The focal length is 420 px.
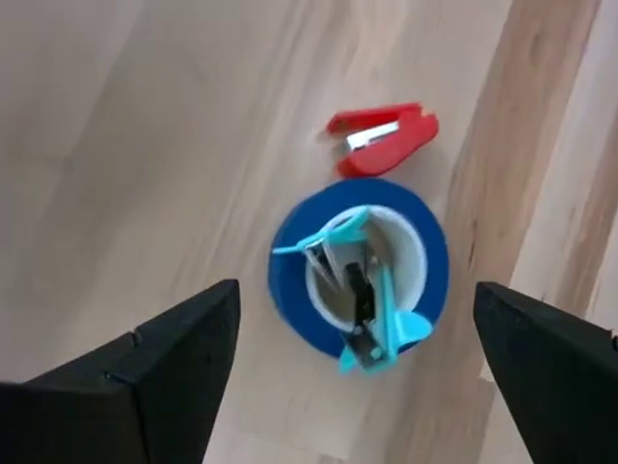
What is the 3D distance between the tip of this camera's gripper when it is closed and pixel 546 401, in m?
0.046

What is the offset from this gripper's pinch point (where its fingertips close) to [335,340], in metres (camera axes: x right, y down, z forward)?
(-0.005, 0.018, 0.036)

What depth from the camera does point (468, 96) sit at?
188mm

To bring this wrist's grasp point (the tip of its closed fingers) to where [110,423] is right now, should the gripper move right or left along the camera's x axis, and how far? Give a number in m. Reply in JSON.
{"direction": "left", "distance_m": 0.040}

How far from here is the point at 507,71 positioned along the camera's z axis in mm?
193

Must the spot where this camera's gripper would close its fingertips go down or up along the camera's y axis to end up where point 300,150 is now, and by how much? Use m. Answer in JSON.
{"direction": "up", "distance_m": 0.053}

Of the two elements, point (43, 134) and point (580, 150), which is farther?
point (580, 150)

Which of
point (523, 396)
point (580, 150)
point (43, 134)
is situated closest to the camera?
point (523, 396)

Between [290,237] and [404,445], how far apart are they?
0.105m

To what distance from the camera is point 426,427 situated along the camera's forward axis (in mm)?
177

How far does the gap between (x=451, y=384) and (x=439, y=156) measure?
0.101 metres

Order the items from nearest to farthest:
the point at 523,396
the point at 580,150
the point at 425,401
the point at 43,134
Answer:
the point at 523,396, the point at 43,134, the point at 425,401, the point at 580,150

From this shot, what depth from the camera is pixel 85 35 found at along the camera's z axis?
155mm

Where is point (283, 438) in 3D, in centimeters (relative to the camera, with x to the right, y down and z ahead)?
(-1.0, 8.2, 16.4)

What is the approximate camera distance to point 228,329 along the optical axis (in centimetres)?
9.7

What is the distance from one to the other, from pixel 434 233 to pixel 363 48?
0.283 ft

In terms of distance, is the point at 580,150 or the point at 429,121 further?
the point at 580,150

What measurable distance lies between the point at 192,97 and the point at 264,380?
0.114 meters

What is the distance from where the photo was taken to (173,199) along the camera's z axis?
160 mm

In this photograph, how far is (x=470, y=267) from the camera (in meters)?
0.184

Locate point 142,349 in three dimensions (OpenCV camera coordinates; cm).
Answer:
(-2.7, 1.9, 6.9)

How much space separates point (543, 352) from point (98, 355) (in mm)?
79

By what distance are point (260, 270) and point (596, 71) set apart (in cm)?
19.4

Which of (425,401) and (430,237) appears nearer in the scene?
(430,237)

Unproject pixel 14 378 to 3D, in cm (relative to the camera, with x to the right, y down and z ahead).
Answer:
(-10.1, 5.0, 14.6)

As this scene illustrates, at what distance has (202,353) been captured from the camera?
0.270ft

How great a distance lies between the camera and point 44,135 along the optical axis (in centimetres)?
15.1
